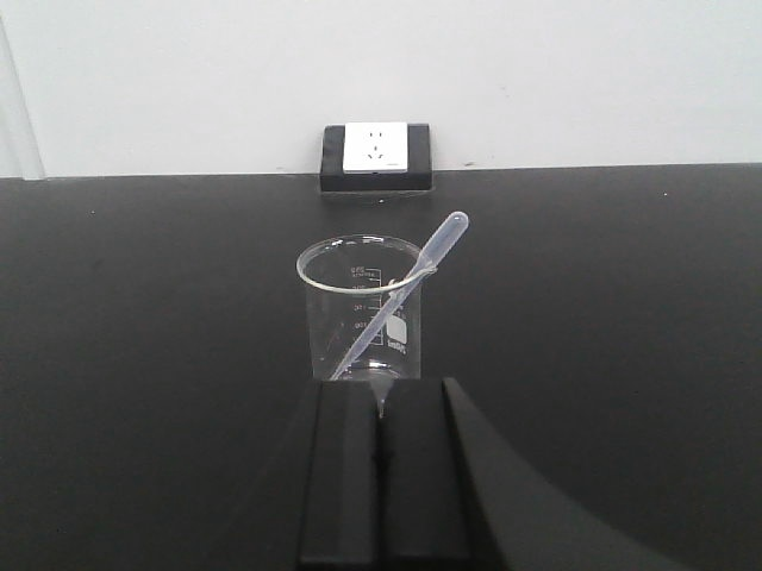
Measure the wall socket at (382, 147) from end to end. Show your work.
Real size ≈ 8.5 cm
Edges: (344, 147), (407, 147)
Size in the image = 407 - 344 = 63 px
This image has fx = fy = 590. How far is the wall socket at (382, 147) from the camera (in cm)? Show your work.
Depth = focal length * real size / size in the image = 590 * 8.5 / 63 = 79.6 cm
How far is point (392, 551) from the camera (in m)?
0.075
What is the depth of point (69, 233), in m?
0.678
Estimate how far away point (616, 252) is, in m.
0.575
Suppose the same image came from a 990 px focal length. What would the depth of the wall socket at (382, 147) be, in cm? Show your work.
Depth = focal length * real size / size in the image = 990 * 8.5 / 63 = 133.6 cm
